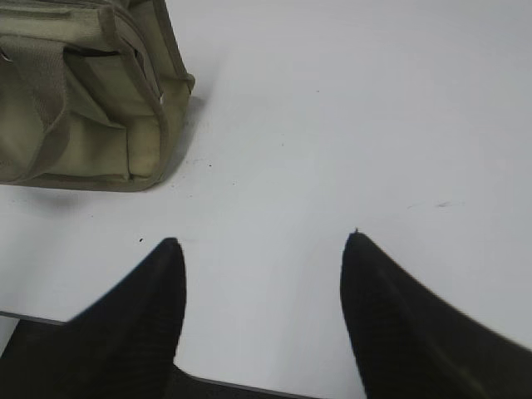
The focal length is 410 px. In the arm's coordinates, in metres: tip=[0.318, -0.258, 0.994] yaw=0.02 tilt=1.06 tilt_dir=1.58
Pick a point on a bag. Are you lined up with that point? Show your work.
Bag: pixel (96, 85)
Where the gripper would land if it went straight down: (256, 396)
Gap right in the image ≈ -0.135 m
Gap up in the image ≈ 0.228 m
Image right, in the arm's axes = (cos(yaw), sin(yaw)) = (cos(0.02), sin(0.02)) = (1.000, 0.020)
Image up, in the arm's axes = (-sin(yaw), cos(yaw)) = (-0.020, 1.000)
Move = gap right · image right + gap up · image up = -0.135 · (1.000, 0.020) + 0.228 · (-0.020, 1.000) = (-0.140, 0.225) m
New position = tip + move = (0.318, -0.258) + (-0.140, 0.225) = (0.178, -0.033) m
Length of the move = √((-0.140)² + 0.225²) = 0.265 m
Lined up (within 0.02 m)? 0.265 ≥ 0.02, so no
